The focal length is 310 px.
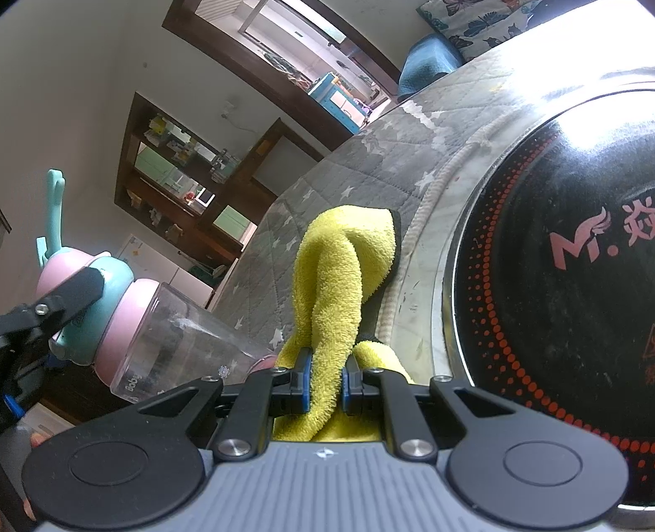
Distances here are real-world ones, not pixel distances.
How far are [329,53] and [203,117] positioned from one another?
7.013ft

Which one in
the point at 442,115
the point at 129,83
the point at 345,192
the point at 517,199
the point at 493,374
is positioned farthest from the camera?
the point at 129,83

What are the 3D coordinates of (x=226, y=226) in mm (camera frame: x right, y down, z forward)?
(-1210, -481, 3649)

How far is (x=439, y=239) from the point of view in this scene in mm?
197

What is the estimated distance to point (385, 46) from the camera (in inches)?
62.10

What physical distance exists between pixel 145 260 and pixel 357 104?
313.8cm

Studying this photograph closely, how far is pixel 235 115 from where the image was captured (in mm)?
2286

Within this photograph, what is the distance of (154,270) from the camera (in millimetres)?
3528

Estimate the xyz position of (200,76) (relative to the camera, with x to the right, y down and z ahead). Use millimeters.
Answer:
(-997, -1522, 2032)

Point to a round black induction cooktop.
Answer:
[575, 285]

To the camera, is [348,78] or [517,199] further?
[348,78]

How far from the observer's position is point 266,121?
2276 mm

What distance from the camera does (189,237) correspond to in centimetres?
403.3

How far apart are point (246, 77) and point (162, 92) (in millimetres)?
885

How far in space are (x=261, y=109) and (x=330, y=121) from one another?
0.55 metres

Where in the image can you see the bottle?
(174,348)

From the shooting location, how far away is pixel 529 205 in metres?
0.15

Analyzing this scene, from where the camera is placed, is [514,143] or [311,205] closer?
[514,143]

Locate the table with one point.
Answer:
(346,176)

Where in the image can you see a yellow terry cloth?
(341,277)

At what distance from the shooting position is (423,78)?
1018 millimetres
